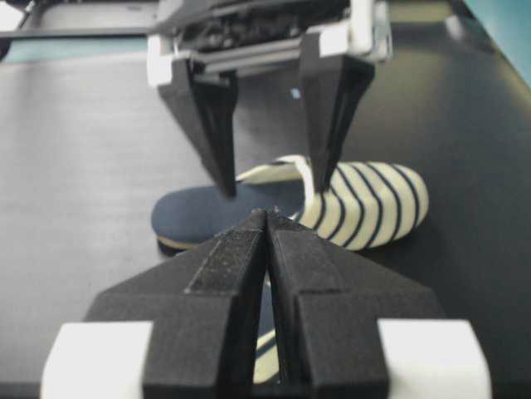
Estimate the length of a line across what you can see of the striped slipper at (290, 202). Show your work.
Actual size: about 25.3 cm
Edges: (157, 204), (428, 201)
Size in pixels = sqrt((428 - 157)^2 + (204 - 201)^2) = 271 px
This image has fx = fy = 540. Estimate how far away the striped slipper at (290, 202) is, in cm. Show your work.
Depth = focal length * actual size / size in pixels = 540 * 25.3 / 271 = 50.4 cm
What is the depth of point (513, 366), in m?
0.399
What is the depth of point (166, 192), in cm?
55.0
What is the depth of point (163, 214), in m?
0.503
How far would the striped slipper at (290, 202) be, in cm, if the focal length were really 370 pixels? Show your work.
Depth = focal length * actual size / size in pixels = 370 * 25.3 / 271 = 34.5 cm
